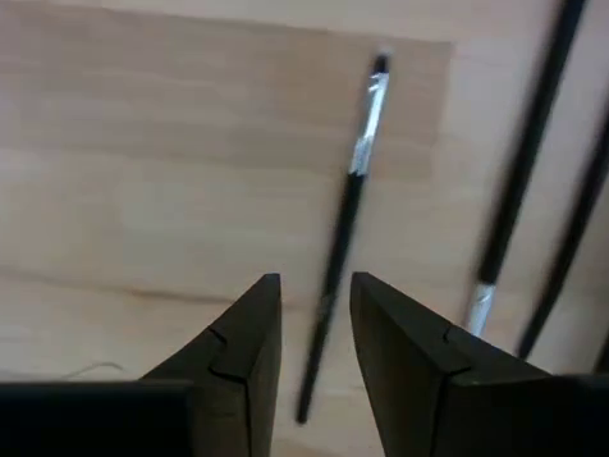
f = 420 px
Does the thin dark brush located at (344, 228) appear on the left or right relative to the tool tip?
right
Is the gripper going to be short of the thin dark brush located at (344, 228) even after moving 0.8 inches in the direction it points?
Yes
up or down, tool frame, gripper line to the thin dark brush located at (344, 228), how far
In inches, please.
up 0.1
